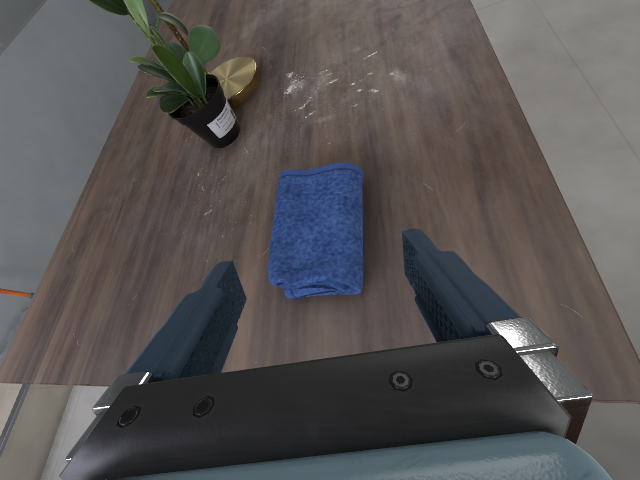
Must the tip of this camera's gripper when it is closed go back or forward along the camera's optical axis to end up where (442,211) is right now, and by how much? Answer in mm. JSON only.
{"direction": "forward", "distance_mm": 146}

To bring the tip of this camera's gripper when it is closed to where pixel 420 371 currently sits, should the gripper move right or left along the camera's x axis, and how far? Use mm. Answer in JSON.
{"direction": "right", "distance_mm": 22}

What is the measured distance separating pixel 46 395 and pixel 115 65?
7.396 feet

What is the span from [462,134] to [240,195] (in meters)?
0.32

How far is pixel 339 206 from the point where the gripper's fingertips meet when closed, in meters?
0.15

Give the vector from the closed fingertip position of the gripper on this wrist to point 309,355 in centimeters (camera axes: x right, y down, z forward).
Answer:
(-1.1, 10.7, 12.8)

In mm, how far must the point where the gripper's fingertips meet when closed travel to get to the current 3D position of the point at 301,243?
134

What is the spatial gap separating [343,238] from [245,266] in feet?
0.49

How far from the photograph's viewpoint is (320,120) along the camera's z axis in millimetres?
426

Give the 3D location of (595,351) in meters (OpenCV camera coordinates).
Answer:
(0.220, 0.089, 0.212)

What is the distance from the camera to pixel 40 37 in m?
1.61

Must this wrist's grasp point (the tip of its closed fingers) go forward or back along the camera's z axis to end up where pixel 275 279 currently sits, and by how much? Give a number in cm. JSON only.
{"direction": "forward", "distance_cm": 11.1}

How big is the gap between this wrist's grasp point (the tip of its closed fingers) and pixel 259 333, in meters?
0.20

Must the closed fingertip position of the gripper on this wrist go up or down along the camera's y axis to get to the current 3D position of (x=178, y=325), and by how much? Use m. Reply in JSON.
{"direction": "down", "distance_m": 0.018}

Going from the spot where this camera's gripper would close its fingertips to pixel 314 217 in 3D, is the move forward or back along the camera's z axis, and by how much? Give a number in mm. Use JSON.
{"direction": "forward", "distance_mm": 141}

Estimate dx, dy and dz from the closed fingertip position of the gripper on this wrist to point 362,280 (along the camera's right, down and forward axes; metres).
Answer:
(0.044, 0.027, 0.122)

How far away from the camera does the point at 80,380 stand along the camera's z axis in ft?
1.19

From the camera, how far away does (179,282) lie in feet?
1.24

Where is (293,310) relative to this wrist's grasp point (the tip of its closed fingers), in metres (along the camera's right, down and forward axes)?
(-0.030, 0.066, 0.154)

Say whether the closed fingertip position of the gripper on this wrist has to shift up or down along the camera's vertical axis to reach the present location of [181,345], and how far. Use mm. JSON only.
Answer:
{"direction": "down", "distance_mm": 22}
